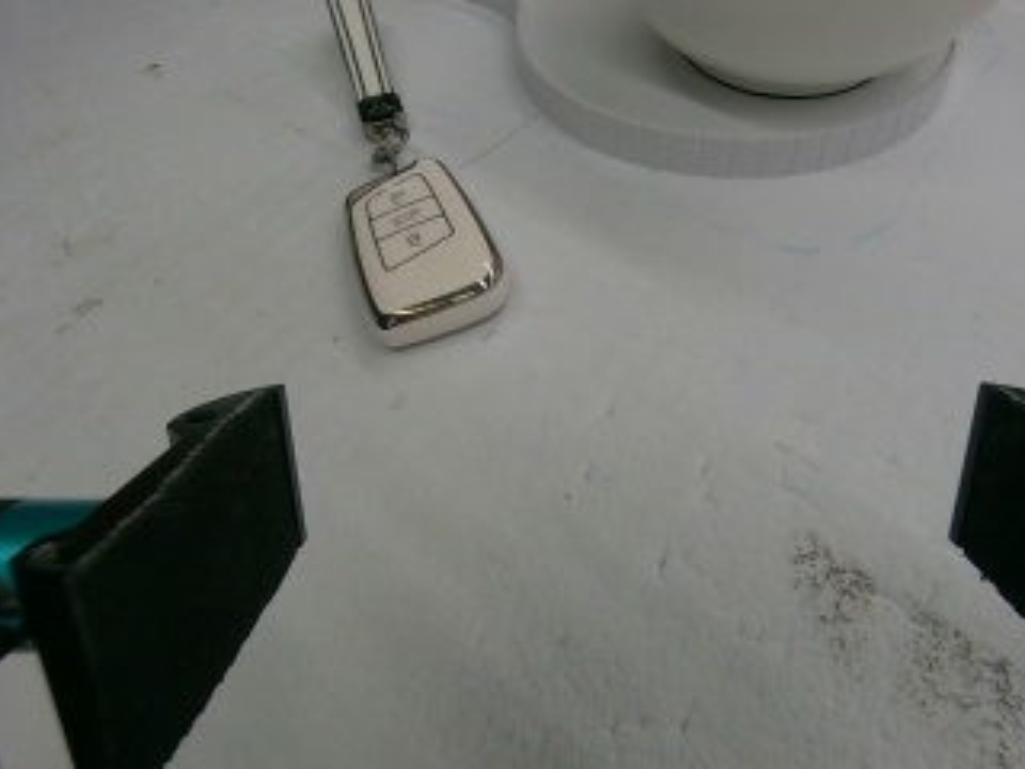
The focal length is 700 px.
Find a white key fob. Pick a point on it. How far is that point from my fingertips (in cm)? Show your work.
Where the fingertips would meet: at (605, 424), depth: about 11.2 cm
White key fob: at (430, 264), depth: about 19.3 cm
Forward = object depth - fingertip depth = 19.3 - 11.2 = 8.1 cm
Right of the fingertips: about -4.2 cm
Down from the fingertips: about -3.9 cm
Straight-line distance = sqrt(forward^2 + right^2 + down^2) = sqrt(8.1^2 + (-4.2)^2 + (-3.9)^2) = 9.9 cm
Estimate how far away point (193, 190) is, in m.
0.245
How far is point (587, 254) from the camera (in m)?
0.214
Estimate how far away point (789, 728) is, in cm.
13.3
